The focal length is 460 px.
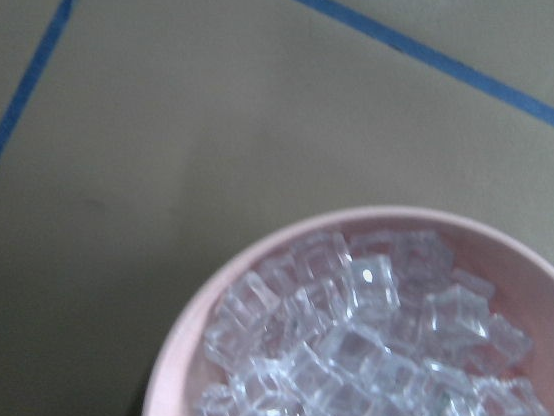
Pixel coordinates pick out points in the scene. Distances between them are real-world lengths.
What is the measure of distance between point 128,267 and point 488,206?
8.91 inches

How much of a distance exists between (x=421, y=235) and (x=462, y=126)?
0.10 metres

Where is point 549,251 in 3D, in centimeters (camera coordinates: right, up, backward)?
(16.9, -2.7, -29.0)

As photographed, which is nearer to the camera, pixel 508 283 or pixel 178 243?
pixel 508 283

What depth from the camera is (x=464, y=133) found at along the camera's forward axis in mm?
288

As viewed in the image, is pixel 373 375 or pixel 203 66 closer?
pixel 373 375

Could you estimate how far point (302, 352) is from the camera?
0.737 ft

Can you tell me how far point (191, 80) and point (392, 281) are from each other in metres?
0.17

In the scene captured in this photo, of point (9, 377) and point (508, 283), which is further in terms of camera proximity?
point (9, 377)

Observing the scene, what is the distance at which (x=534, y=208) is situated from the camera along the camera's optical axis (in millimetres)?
289

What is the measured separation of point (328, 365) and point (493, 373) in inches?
3.32

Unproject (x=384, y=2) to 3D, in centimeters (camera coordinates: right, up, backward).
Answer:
(6.6, 12.6, -28.6)

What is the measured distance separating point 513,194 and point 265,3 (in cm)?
19.3

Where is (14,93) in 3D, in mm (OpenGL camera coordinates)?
(-162, 71, -283)

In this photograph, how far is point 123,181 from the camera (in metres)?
0.28

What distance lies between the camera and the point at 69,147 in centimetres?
28.4

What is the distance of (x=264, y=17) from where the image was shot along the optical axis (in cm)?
28.5

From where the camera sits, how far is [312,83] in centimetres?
28.6

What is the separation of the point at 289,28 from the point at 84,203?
167 millimetres

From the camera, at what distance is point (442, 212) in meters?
0.29

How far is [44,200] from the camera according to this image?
0.933 ft
